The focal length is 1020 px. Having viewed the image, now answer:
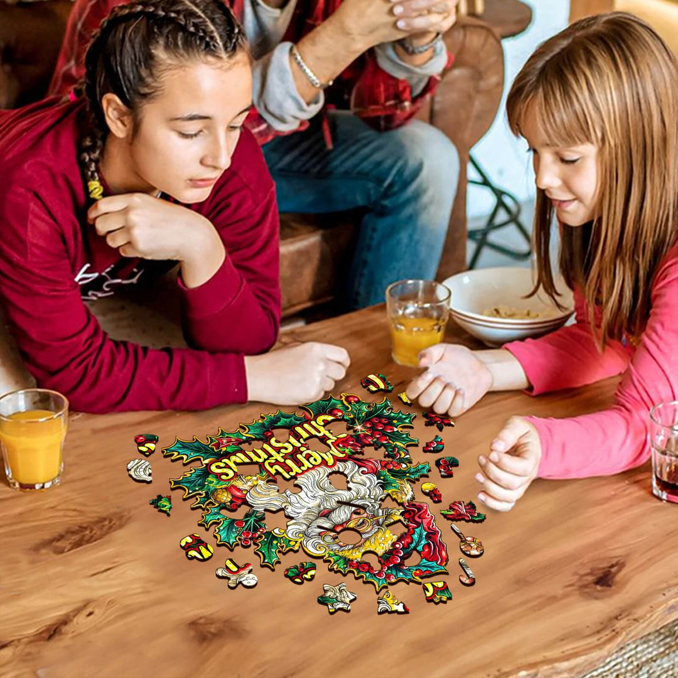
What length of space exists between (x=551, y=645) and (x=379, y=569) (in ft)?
0.67

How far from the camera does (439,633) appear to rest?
1.04 metres

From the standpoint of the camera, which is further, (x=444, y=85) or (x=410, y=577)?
(x=444, y=85)

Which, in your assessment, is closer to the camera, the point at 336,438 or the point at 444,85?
the point at 336,438

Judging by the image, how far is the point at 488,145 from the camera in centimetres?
359

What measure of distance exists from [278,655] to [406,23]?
1189 mm

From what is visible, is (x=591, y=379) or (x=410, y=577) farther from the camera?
(x=591, y=379)

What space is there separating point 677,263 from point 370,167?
996 mm

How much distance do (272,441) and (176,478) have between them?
148 mm

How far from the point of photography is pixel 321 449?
1359mm

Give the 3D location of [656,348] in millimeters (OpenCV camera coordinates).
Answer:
(408, 12, 1312)

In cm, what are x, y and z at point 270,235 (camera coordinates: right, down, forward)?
(-12, -18, 175)

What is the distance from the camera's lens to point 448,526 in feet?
3.93

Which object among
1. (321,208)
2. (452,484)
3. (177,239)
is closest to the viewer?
(452,484)

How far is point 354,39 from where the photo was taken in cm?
182

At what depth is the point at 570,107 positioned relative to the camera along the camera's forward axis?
52.5 inches

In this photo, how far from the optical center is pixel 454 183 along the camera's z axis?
2.31 meters

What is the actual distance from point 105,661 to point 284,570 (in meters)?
0.22

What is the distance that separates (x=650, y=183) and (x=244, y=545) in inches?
28.2

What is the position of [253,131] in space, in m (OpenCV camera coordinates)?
(-0.17, -0.40, 1.97)

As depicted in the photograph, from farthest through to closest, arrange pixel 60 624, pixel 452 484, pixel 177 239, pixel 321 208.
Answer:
pixel 321 208 > pixel 177 239 > pixel 452 484 > pixel 60 624

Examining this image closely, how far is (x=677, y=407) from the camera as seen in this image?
1293mm

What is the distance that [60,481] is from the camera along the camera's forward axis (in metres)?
1.30
